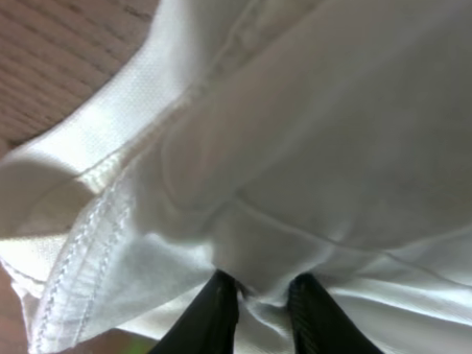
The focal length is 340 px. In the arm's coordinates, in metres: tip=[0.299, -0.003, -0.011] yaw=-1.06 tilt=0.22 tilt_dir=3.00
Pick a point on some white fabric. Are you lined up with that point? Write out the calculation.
White fabric: at (336, 133)
Going straight down, the gripper lands at: (260, 286)
Error right in the image: about 0.014 m
Error up in the image: about 0.052 m
Image right, in the arm's axes = (cos(yaw), sin(yaw)) = (cos(-1.06), sin(-1.06)) = (0.489, -0.872)
Image up, in the arm's axes = (-sin(yaw), cos(yaw)) = (0.872, 0.489)
Move = error right * image right + error up * image up = 0.014 * (0.489, -0.872) + 0.052 * (0.872, 0.489) = (0.052, 0.013) m
Target = tip + move = (0.299, -0.003) + (0.052, 0.013) = (0.351, 0.010) m
Distance to move = sqrt(0.052^2 + 0.013^2) = 0.054 m
Lined up (within 0.02 m)? 0.054 >= 0.02, so no
